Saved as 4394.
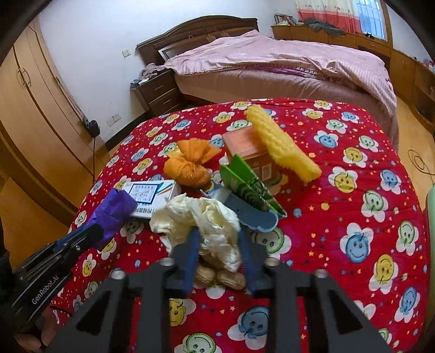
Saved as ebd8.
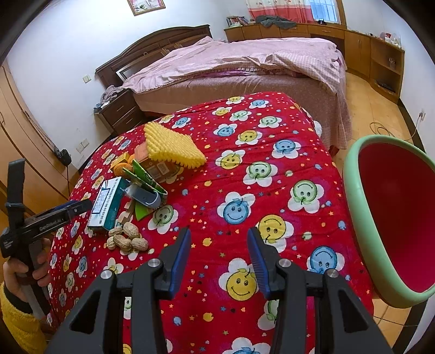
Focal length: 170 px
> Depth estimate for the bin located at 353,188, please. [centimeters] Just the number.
12.0
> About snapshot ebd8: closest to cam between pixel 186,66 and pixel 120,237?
pixel 120,237
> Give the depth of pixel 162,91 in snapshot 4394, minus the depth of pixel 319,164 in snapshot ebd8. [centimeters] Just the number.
130.7
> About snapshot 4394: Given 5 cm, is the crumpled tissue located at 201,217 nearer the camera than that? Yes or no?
No
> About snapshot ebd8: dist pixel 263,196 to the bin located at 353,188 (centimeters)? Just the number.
9.5
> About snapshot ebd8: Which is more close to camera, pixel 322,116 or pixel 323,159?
pixel 323,159
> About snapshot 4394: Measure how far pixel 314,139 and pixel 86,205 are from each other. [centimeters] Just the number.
41.1
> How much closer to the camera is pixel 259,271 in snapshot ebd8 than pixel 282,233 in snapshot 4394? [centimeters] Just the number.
5.6
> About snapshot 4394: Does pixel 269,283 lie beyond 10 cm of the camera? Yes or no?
No
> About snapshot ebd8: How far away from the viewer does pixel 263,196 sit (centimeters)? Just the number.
17.0
